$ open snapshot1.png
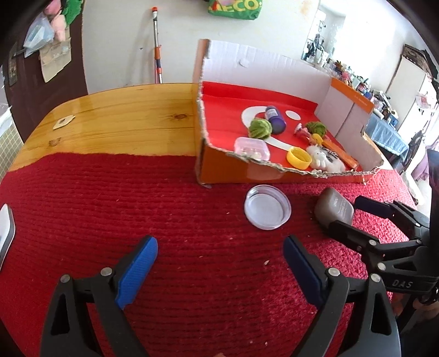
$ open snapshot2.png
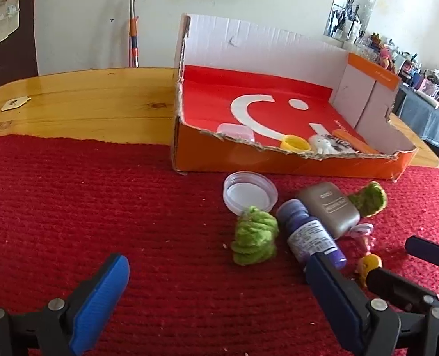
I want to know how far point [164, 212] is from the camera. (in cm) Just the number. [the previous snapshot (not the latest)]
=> 13.1
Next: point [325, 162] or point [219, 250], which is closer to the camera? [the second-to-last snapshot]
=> point [219, 250]
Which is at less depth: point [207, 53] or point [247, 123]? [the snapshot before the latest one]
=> point [207, 53]
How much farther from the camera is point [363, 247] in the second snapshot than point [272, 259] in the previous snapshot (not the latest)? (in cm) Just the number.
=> 3.1
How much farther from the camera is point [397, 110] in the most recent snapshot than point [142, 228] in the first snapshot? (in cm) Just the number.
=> 66.5
